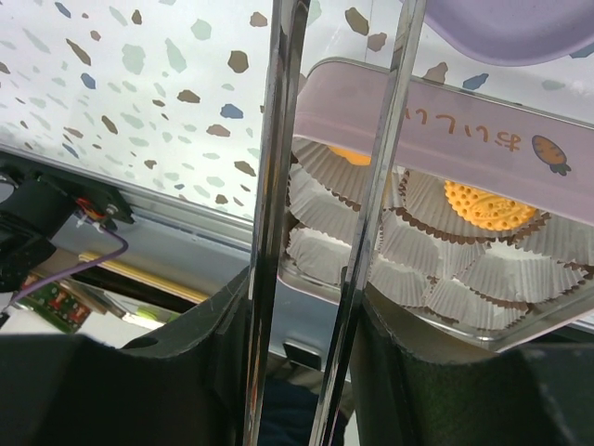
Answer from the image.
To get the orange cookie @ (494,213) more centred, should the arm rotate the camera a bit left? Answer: No.
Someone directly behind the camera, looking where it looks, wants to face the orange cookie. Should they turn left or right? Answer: Right.
